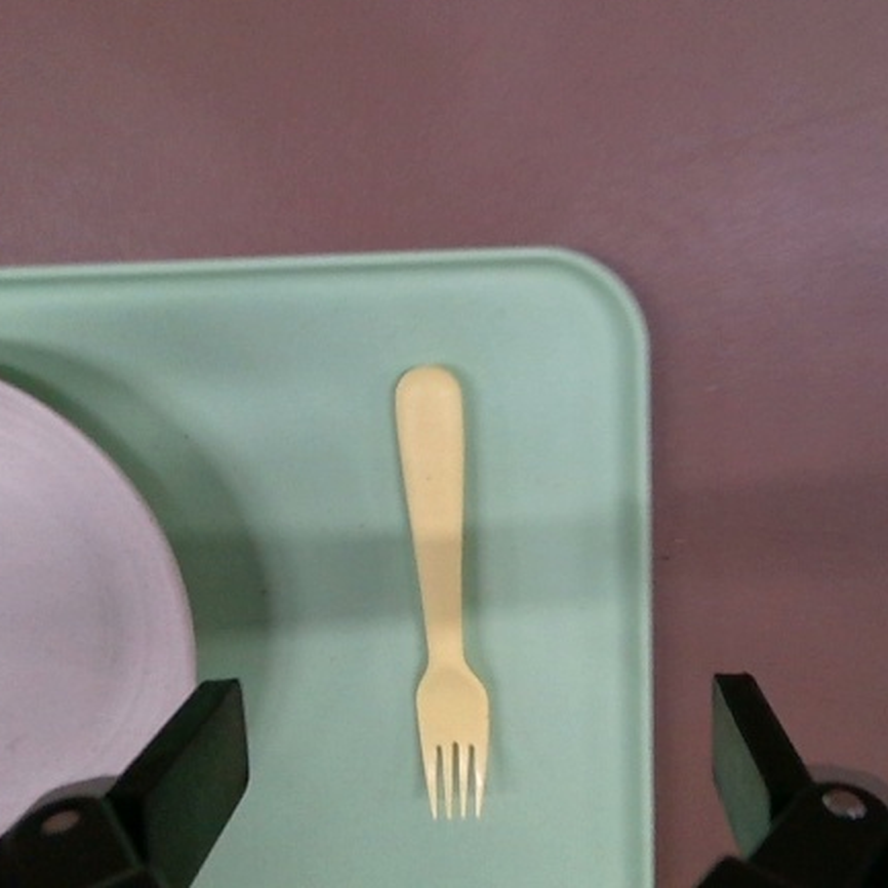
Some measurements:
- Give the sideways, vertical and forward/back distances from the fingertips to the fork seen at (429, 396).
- Left: 2.2 cm, up: 4.9 cm, forward: 10.3 cm.
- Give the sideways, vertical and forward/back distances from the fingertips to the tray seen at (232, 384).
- Left: 8.7 cm, up: 5.3 cm, forward: 10.4 cm.
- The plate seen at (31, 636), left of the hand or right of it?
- Left.
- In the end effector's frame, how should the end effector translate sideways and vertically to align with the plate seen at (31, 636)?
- Left: 15.9 cm, down: 3.3 cm.
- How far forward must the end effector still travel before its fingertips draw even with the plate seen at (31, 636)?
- 10.3 cm.
